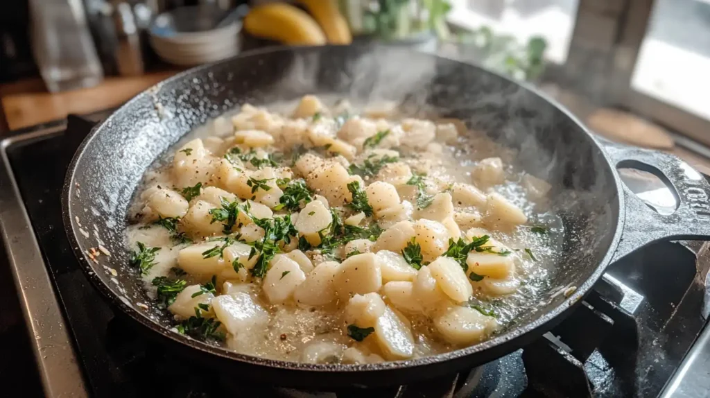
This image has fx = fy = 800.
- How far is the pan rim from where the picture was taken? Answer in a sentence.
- Along the camera's viewing axis, the pan rim is 42.3 cm out.
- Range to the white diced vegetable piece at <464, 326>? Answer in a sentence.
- By my estimate, the white diced vegetable piece at <464, 326> is 48.5 cm from the camera.
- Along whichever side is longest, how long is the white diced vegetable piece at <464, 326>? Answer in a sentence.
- The real-world length of the white diced vegetable piece at <464, 326> comes to approximately 3.7 cm.
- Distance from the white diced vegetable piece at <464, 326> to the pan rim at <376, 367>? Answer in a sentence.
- distance from the pan rim at <376, 367> to the white diced vegetable piece at <464, 326> is roughly 8.4 cm
